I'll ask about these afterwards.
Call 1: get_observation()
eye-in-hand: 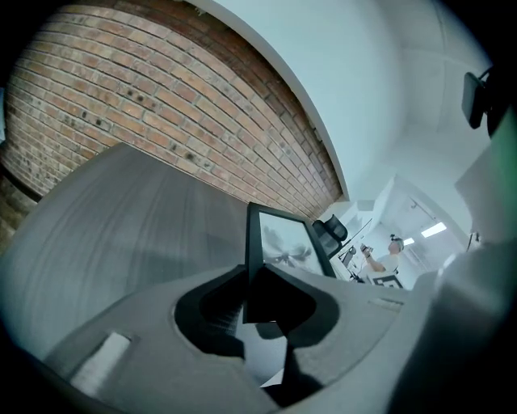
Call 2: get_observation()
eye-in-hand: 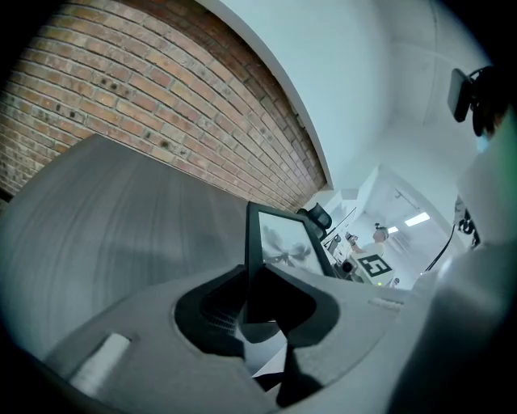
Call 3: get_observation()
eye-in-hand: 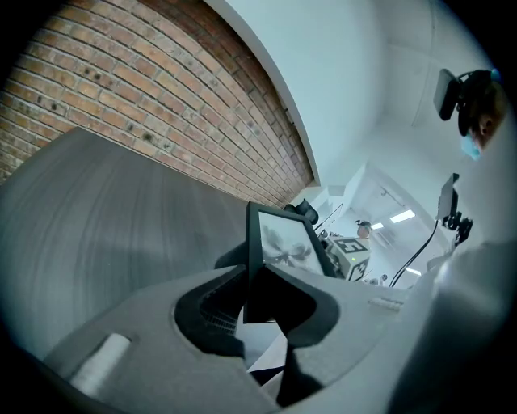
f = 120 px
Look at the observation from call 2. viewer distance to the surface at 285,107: 615mm.
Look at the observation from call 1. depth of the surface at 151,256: 214mm.
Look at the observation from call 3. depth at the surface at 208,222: 490mm.
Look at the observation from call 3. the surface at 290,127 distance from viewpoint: 782mm.
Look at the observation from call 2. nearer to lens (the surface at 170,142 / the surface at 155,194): The surface at 155,194.
